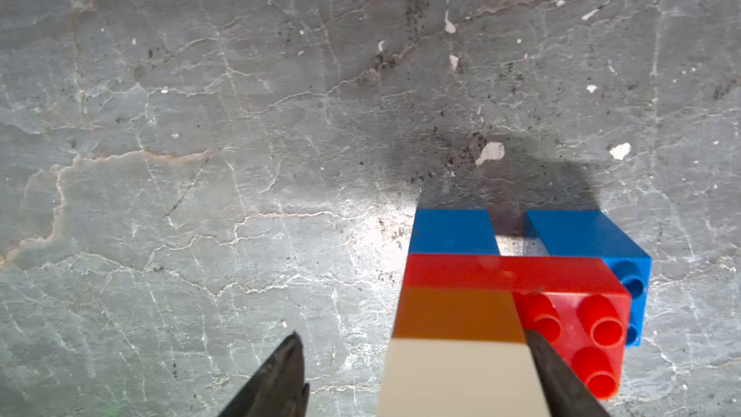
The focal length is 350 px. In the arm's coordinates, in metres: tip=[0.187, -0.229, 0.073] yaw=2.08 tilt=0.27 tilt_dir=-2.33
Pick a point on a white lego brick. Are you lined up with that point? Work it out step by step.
White lego brick: pixel (460, 391)
Going straight down, the gripper lands at: (422, 250)
Gap right in the picture: about 0.012 m
Gap up in the picture: about 0.019 m (measured in the arm's xy plane; from this camera angle, the point appears below the landing spot)
Picture right, in the arm's axes = (cos(yaw), sin(yaw)) = (cos(2.08), sin(2.08)) = (-0.487, 0.873)
Picture up, in the arm's axes = (-sin(yaw), cos(yaw)) = (-0.873, -0.487)
Move = gap right * picture right + gap up * picture up = 0.012 * (-0.487, 0.873) + 0.019 * (-0.873, -0.487) = (-0.022, 0.001) m
New position = tip + move = (0.187, -0.229) + (-0.022, 0.001) = (0.165, -0.228) m
Length of the move = sqrt((-0.022)^2 + 0.001^2) = 0.022 m
Lined up (within 0.02 m)? 0.022 >= 0.02, so no
